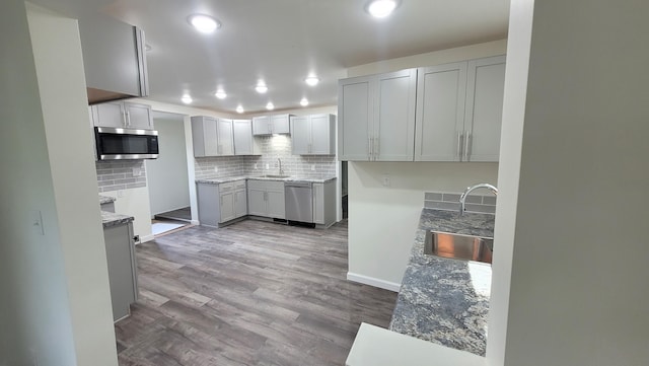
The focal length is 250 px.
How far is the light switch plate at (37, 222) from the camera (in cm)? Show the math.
Edge pixels: (36, 210), (40, 235)
Real size ≈ 12.9 cm
Size in pixels = √((40 - 36)² + (235 - 210)²) = 25 px
Depth = focal length × real size / size in pixels = 250 × 12.9 / 25 = 129.0 cm
